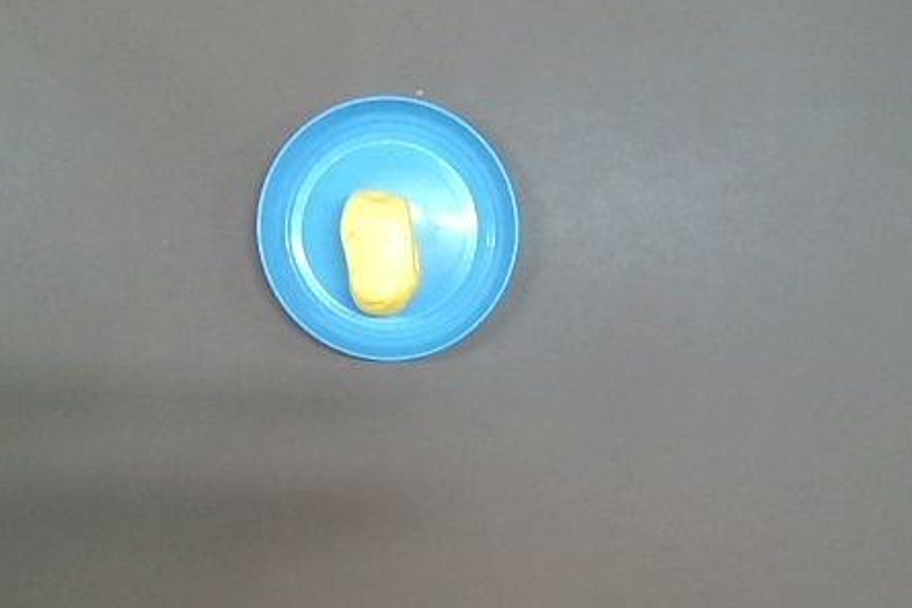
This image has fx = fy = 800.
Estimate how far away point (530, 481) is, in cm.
65.6
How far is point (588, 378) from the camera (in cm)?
64.5
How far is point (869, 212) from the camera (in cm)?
63.1
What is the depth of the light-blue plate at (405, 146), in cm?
59.9
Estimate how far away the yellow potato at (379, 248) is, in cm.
57.4
